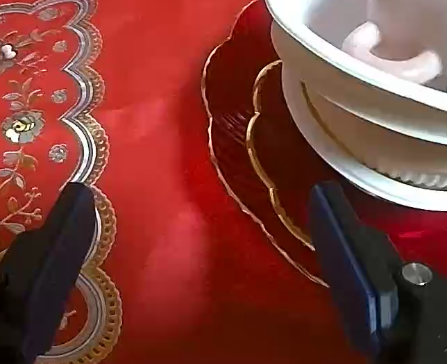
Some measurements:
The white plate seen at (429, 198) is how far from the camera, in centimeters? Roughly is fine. 15 centimeters.
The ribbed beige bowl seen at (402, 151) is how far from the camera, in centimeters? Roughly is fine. 14 centimeters.
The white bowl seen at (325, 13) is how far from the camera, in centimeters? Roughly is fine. 18 centimeters.
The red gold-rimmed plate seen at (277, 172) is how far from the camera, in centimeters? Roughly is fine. 18 centimeters.
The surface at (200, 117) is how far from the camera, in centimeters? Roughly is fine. 23 centimeters.
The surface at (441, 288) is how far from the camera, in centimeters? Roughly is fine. 8 centimeters.
